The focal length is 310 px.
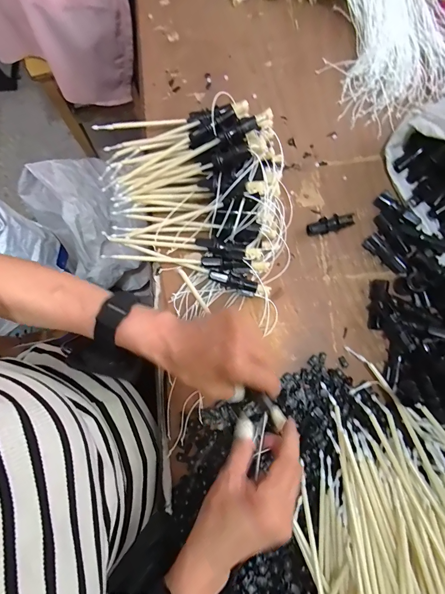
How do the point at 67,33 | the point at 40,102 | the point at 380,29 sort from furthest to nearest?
the point at 40,102
the point at 67,33
the point at 380,29

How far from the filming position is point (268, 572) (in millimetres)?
346

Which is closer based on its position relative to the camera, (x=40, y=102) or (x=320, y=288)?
(x=320, y=288)

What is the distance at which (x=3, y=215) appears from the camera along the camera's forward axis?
54.8 centimetres

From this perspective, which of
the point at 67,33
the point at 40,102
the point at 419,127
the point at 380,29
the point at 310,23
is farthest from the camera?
the point at 40,102

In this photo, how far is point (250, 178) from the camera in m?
0.39

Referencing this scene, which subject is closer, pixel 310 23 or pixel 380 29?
pixel 380 29

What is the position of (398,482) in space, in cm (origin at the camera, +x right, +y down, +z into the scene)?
(18.9, 19.9, 33.5)

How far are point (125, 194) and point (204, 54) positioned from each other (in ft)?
0.91

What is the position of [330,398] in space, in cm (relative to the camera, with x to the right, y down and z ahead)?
(13.6, 12.7, 39.3)

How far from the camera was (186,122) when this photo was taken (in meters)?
0.45

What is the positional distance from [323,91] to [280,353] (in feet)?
1.36

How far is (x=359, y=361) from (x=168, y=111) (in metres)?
0.46

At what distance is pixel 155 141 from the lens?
0.45 meters

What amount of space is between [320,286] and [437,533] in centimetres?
29.0

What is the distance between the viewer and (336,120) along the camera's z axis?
0.48m

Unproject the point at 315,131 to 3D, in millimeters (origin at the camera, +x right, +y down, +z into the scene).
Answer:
(144, -256, 484)

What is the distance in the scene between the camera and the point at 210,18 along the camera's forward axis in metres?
0.52

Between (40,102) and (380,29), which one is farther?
(40,102)

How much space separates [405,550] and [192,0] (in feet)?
2.68

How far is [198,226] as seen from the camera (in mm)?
422

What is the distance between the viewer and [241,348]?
285 mm

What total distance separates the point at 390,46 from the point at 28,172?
0.75 meters
